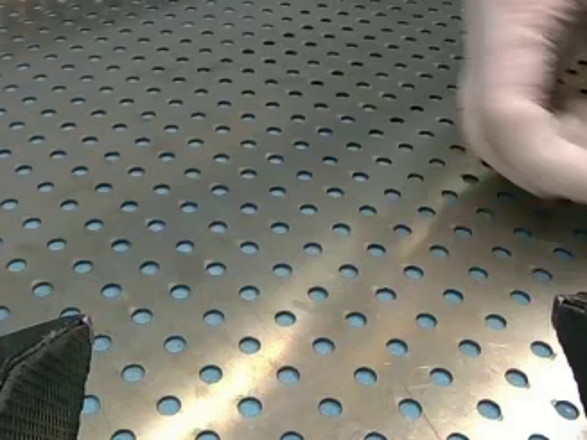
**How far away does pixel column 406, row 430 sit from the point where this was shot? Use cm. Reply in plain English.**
Approximately 18 centimeters.

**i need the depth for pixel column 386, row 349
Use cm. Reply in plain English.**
Roughly 20 centimeters.

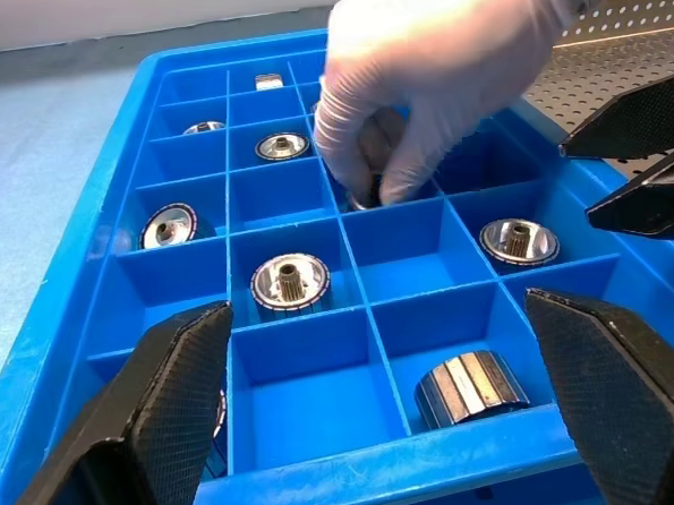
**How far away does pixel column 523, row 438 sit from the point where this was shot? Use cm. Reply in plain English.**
Approximately 10 centimeters.

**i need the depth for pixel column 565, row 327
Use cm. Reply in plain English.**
Roughly 9 centimeters.

